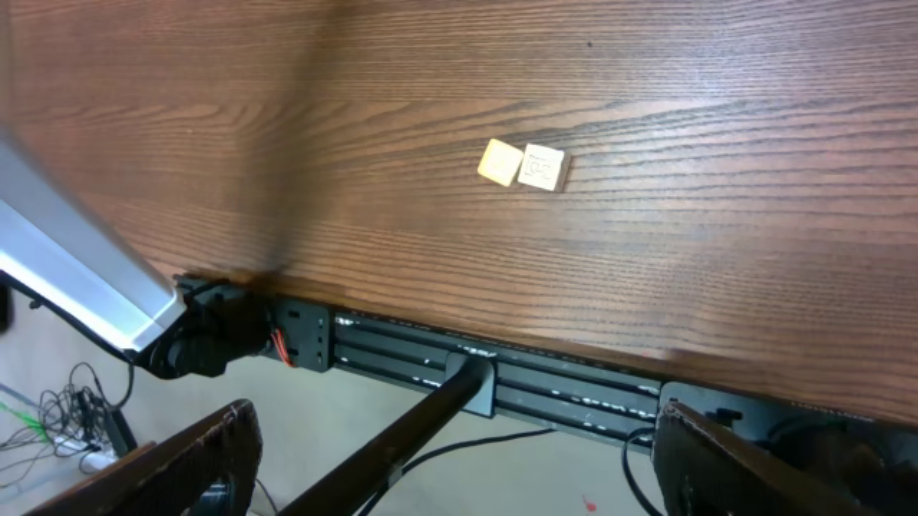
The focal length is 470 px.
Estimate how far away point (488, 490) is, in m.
1.383
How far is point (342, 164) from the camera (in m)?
0.469
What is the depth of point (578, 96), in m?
0.366
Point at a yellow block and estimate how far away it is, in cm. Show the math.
Pixel: (502, 158)
Endpoints: (493, 179), (508, 145)
Apparent size = sqrt((508 - 493)^2 + (179 - 145)^2) = 37 px
Real size: about 2.9 cm
Depth = focal length * real size / apparent size = 470 * 2.9 / 37 = 36.8 cm
